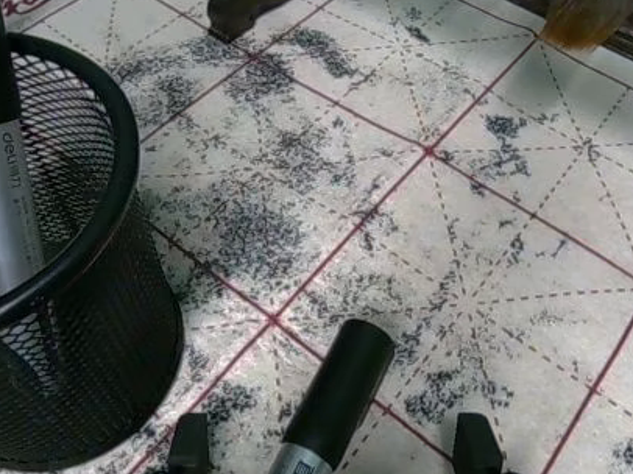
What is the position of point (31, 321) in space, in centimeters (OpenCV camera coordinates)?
(-5.7, 1.7, 12.1)

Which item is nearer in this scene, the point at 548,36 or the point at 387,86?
the point at 548,36

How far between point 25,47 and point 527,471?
0.617 feet

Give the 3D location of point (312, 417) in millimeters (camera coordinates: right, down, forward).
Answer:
(-1, 53, 182)

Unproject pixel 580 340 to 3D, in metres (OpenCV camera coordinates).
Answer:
(0.092, 0.036, 0.215)

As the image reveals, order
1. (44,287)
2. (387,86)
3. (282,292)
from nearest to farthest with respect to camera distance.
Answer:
(44,287)
(282,292)
(387,86)

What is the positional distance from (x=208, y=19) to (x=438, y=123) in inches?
5.06

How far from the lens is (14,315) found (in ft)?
0.363

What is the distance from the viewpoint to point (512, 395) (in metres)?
0.204

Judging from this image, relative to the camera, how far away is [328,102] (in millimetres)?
276

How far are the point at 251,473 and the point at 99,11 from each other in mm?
240

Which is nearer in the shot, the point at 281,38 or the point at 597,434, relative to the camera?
the point at 597,434

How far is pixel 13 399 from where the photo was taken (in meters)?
0.143

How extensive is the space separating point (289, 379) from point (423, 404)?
45 mm

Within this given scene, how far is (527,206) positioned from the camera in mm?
246

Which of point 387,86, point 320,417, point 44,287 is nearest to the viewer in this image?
point 44,287

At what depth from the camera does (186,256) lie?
0.753 ft

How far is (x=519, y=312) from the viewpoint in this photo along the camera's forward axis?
220 mm

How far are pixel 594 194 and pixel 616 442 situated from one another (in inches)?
3.98

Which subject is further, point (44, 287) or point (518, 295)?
point (518, 295)

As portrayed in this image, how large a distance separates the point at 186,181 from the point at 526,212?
137mm

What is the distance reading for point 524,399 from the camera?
203mm

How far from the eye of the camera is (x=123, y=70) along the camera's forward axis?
28.5cm
